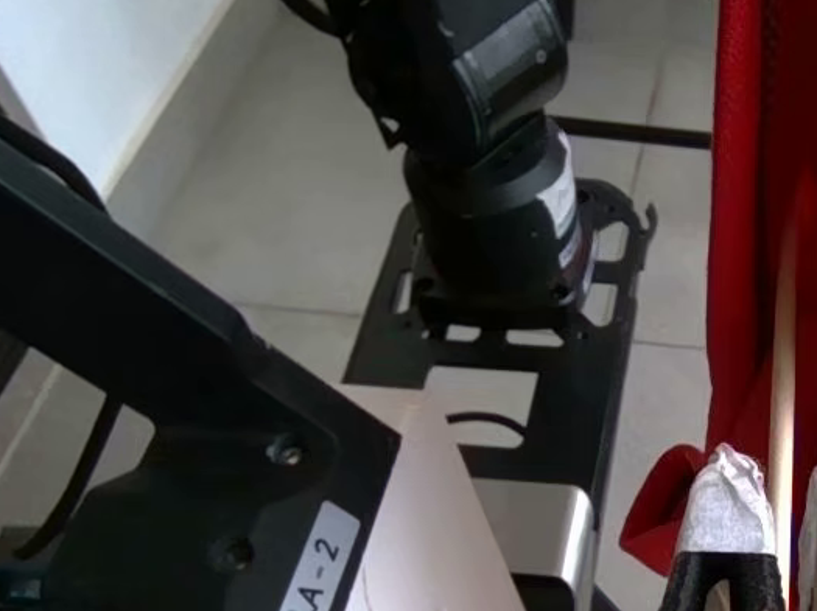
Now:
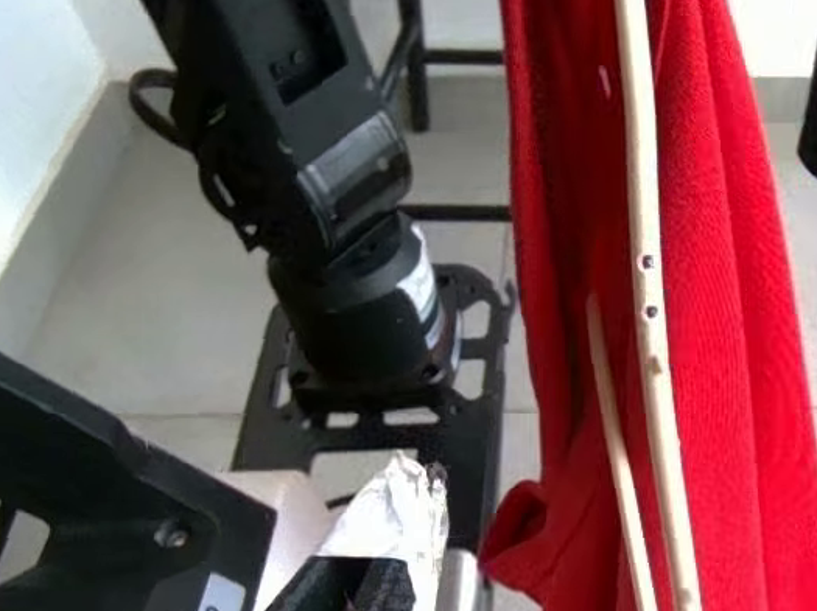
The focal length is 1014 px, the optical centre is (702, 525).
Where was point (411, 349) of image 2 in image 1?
[543, 265]
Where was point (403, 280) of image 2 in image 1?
[544, 191]
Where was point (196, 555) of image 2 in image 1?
[310, 478]
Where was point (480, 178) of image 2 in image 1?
[622, 93]
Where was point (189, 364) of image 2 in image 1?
[310, 259]
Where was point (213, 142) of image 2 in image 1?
[365, 27]
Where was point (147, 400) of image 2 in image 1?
[265, 292]
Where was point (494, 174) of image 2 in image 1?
[632, 93]
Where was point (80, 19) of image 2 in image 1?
out of view
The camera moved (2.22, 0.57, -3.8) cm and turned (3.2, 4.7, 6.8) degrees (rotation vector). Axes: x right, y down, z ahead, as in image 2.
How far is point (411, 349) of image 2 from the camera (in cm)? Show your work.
Match in image 1: (543, 265)
Lens distortion: small
With the camera's turn undone = (543, 265) rotated by (-3.2, -4.7, -6.8) degrees = (432, 346)
Disparity in x = 432 - 411 = 21 px
Pixels from centre = 432 - 702 = -270 px
Depth = (focal length * move right - pixels from centre * move ahead) / disparity = (1014 * 2.22 - (-270) * (-3.8)) / 21 = (2251.08 - 1026) / 21 = 1225.08 / 21 = 58.3 cm
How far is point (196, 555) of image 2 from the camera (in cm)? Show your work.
Match in image 1: (310, 478)
Lens distortion: small
With the camera's turn undone = (310, 478) rotated by (-3.2, -4.7, -6.8) degrees = (212, 587)
Disparity in y = 587 - 555 = 32 px
Pixels from centre = 587 - 525 = 62 px
Depth = (focal length * move down - pixels from centre * move ahead) / disparity = (1014 * 0.57 - 62 * (-3.8)) / 32 = (577.98 - (-235.6)) / 32 = 813.58 / 32 = 25.4 cm
